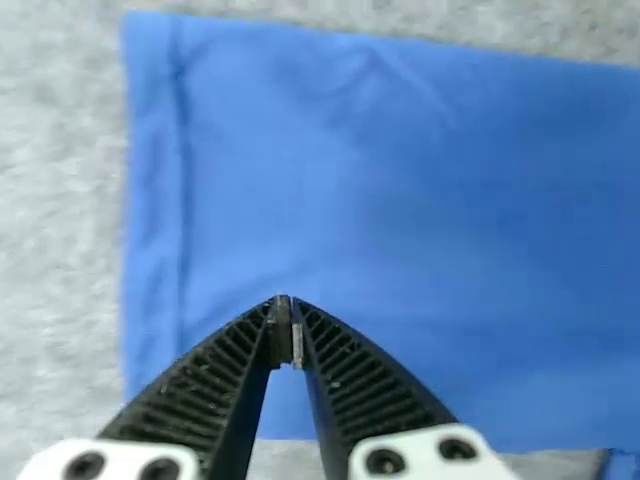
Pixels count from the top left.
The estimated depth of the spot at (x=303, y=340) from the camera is 115 millimetres.
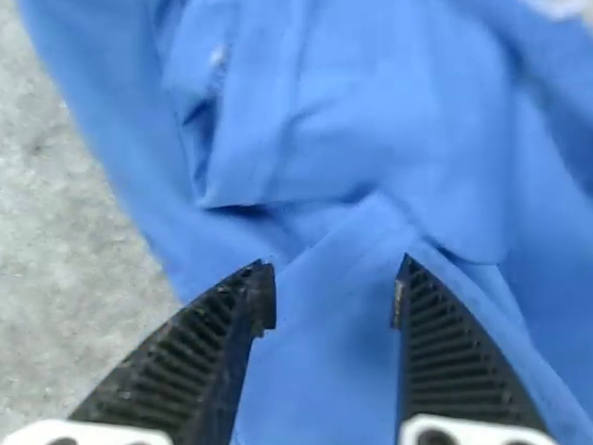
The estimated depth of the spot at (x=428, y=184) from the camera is 133 millimetres.
